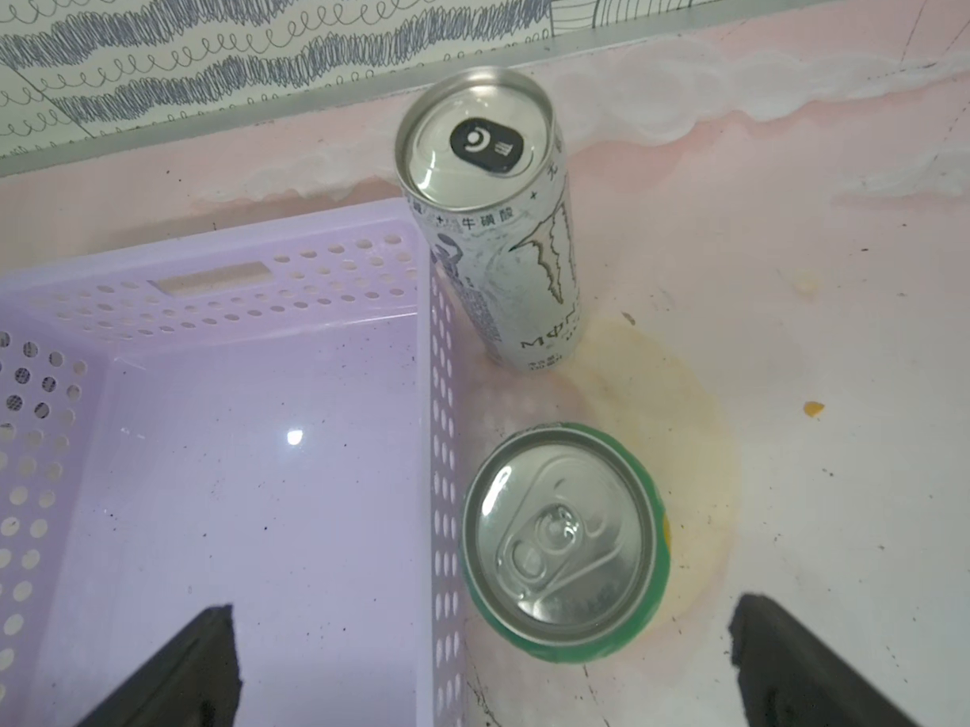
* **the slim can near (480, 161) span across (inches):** 1.9
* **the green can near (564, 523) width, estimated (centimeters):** 5.8
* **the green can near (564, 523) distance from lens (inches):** 6.0
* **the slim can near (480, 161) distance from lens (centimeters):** 16.9
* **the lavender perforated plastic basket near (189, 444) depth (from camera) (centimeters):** 31.8
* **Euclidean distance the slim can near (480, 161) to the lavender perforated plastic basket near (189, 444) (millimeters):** 256
